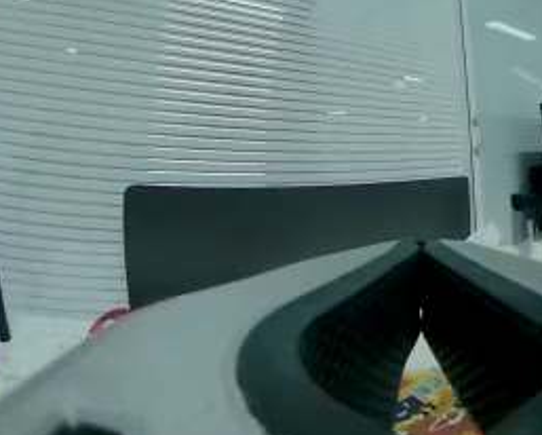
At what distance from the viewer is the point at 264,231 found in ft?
2.216

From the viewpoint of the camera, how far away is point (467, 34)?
2.449ft

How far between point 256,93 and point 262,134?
8.7 centimetres

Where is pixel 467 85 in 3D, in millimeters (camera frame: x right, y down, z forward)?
(580, -378, 784)

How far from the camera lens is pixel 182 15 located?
616 millimetres

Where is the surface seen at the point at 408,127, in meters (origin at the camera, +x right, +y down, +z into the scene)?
(0.347, -0.222, 0.764)

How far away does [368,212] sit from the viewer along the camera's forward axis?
2.356 ft

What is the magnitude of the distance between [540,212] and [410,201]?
0.526 meters

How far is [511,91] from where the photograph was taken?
0.831 meters

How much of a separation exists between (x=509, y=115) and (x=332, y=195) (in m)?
0.734

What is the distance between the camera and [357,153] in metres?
0.745

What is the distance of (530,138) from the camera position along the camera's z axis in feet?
2.904

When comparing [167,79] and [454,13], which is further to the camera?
[454,13]

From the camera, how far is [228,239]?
26.16 inches

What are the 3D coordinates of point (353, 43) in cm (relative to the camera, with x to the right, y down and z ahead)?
(18.0, -42.4, 70.0)

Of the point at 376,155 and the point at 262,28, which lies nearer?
the point at 262,28

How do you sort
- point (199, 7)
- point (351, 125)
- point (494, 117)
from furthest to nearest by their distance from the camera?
1. point (494, 117)
2. point (351, 125)
3. point (199, 7)

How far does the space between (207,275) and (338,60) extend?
0.545 m

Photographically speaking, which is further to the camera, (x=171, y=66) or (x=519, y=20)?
(x=519, y=20)

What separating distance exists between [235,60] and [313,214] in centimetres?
36.4

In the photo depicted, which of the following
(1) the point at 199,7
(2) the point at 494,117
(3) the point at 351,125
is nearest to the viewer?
(1) the point at 199,7

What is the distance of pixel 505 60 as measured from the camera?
0.805m

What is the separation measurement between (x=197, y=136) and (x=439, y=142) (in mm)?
624
